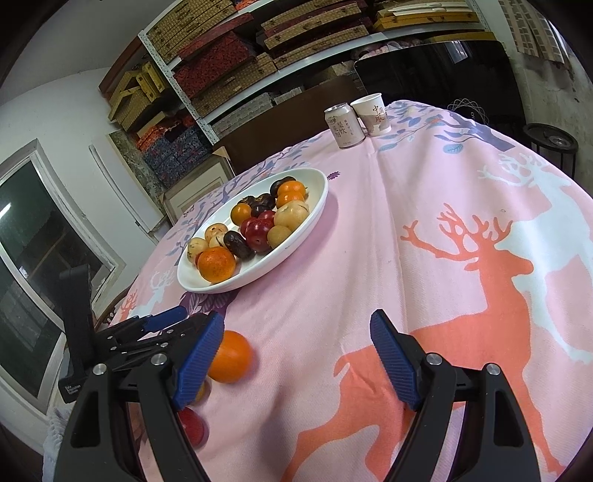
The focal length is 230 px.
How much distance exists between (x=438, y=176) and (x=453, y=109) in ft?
3.47

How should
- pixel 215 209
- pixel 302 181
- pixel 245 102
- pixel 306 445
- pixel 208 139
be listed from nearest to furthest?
1. pixel 306 445
2. pixel 302 181
3. pixel 215 209
4. pixel 245 102
5. pixel 208 139

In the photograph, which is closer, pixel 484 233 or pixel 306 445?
pixel 306 445

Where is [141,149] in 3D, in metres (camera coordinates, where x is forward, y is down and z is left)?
(1.320, -0.792, 1.203)

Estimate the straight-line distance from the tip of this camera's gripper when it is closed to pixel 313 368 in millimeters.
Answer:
50

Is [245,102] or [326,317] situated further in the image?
[245,102]

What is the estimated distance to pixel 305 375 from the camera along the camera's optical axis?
0.478 ft

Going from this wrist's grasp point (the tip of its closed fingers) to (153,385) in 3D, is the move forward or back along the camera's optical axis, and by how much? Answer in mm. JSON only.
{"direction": "back", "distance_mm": 74}

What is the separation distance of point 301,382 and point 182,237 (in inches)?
20.93

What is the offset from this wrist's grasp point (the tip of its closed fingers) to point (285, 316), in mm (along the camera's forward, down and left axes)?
(71, 21, 12)

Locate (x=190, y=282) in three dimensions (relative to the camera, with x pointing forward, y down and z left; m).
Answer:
(0.282, 0.039, 0.145)

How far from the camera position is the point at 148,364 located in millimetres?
64

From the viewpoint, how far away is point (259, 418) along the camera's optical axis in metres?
0.13

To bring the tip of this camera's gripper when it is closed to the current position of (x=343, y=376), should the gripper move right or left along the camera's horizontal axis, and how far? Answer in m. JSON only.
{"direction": "right", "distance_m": 0.028}

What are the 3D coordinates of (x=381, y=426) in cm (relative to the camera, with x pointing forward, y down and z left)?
(9.5, 9.8, -4.7)

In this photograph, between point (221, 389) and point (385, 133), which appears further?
point (385, 133)

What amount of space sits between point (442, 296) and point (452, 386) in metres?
0.09

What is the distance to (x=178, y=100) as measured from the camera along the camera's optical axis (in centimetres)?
129.6

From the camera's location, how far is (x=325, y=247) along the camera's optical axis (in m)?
0.24

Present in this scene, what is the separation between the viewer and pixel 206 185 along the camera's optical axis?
4.321 ft

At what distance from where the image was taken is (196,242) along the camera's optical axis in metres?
0.32

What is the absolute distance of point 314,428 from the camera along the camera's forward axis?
11.1 cm

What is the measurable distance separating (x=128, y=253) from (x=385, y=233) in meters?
1.54

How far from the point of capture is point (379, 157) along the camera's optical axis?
1.085ft

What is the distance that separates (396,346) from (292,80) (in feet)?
4.63

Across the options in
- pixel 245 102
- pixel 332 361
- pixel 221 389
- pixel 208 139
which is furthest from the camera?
pixel 208 139

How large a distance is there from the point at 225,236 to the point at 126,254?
135.9cm
